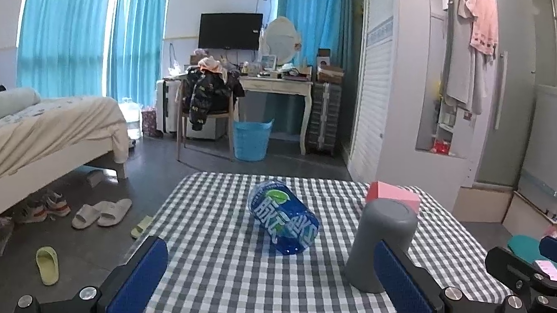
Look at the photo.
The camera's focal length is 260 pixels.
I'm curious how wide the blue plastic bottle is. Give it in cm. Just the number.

6.3

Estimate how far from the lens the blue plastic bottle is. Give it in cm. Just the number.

31.1

